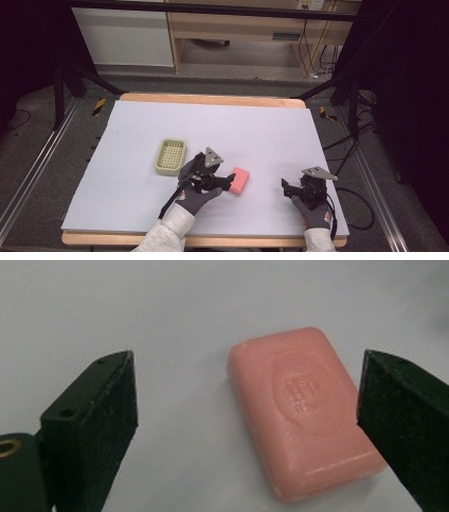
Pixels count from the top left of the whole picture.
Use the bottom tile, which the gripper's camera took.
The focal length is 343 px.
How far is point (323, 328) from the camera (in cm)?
21.4
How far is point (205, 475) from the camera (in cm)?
16.2
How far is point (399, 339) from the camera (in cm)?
21.1
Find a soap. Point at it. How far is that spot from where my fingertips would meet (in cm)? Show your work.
Where the fingertips would meet: pixel (242, 375), depth ≈ 11.4 cm
Soap: pixel (304, 409), depth ≈ 15.1 cm
Forward = object depth - fingertip depth = 15.1 - 11.4 = 3.7 cm
Right of the fingertips ≈ 3.1 cm
Down from the fingertips ≈ 1.7 cm
Total distance = sqrt(forward^2 + right^2 + down^2) = sqrt(3.7^2 + 3.1^2 + 1.7^2) = 5.1 cm
